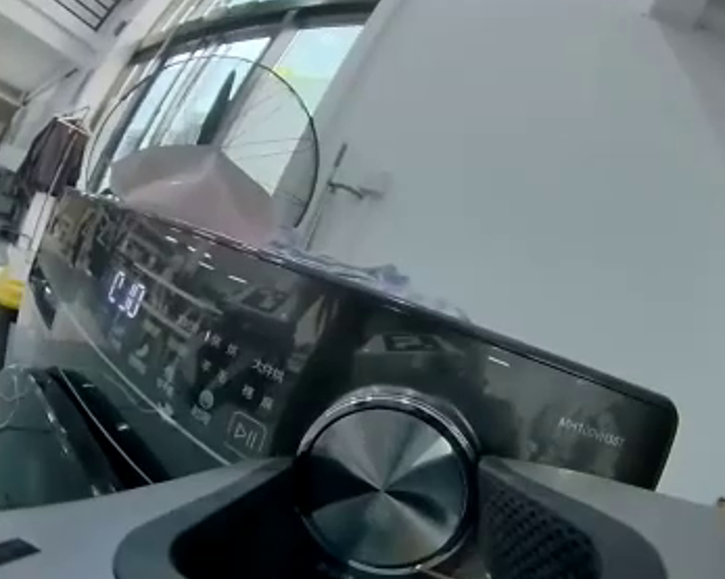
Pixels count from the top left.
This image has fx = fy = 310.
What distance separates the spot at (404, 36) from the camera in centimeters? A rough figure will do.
107 centimetres.
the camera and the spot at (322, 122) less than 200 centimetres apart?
Yes.
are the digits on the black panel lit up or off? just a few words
lit up
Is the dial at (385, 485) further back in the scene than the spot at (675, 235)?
No.
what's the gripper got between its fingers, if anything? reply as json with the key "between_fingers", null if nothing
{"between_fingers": "round metallic dial"}
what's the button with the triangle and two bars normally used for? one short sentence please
it's used to start or pause the machine.
